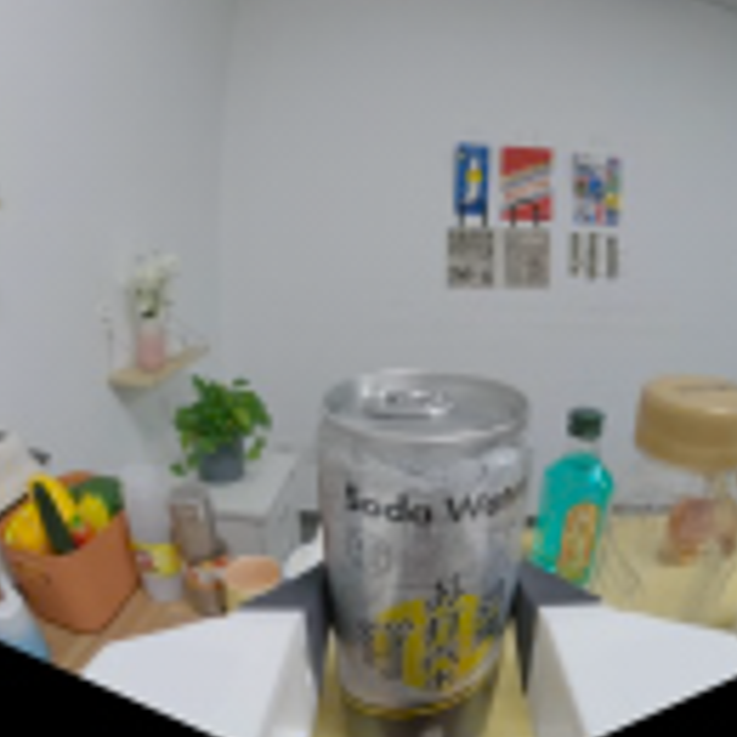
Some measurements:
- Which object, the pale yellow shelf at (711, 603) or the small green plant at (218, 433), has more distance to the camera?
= small green plant
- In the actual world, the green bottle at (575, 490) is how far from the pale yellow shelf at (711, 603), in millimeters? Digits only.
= 108
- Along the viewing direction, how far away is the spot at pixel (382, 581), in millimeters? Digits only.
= 109
